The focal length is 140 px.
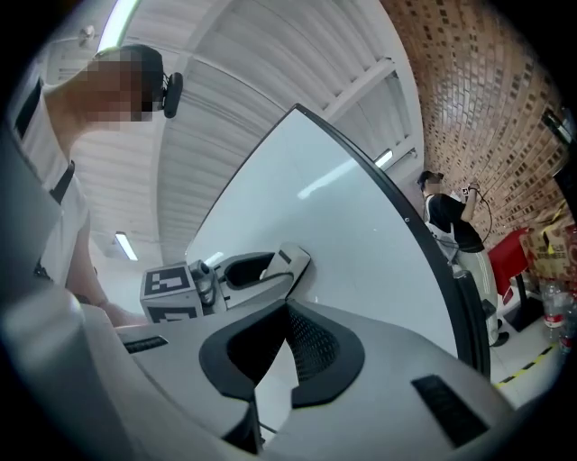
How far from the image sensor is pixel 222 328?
7.0cm

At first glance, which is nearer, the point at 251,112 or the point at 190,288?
the point at 190,288

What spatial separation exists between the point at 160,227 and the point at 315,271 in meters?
3.36

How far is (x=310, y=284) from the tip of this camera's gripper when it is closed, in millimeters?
149

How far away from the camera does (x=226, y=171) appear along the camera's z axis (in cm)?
182.6

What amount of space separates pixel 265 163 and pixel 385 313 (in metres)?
0.48

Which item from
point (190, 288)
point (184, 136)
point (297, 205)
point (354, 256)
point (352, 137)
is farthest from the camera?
point (352, 137)

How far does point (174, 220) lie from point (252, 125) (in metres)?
2.27

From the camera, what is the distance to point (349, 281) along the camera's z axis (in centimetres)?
19.4

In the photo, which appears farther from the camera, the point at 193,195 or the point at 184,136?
the point at 193,195

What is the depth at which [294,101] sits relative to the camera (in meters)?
1.29

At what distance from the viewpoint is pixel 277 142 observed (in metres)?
0.41

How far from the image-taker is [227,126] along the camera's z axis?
1.32m

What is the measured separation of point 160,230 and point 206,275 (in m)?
3.36

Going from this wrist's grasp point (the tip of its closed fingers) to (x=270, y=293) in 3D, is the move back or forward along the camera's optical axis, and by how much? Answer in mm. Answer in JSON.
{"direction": "forward", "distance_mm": 66}

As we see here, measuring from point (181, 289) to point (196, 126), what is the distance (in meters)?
1.86

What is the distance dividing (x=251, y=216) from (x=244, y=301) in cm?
29.0

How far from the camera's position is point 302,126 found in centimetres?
34.2

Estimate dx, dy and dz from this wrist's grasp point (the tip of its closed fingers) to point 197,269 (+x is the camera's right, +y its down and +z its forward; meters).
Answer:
(-0.110, 0.002, 0.052)

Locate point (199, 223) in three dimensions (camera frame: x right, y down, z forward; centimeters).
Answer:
(-181.3, -9.6, 257.9)

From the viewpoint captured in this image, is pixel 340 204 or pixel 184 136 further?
pixel 184 136

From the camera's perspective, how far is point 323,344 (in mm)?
69

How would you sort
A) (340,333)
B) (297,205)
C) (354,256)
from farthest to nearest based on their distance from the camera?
(297,205) > (354,256) > (340,333)

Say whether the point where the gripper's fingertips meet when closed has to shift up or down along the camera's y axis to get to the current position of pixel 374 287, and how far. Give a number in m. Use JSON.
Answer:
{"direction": "down", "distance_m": 0.033}

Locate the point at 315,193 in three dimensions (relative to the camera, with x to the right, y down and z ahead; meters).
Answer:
(0.061, -0.072, 0.271)

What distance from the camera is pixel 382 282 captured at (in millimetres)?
162

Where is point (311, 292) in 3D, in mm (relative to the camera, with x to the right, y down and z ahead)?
(45, 116, 232)
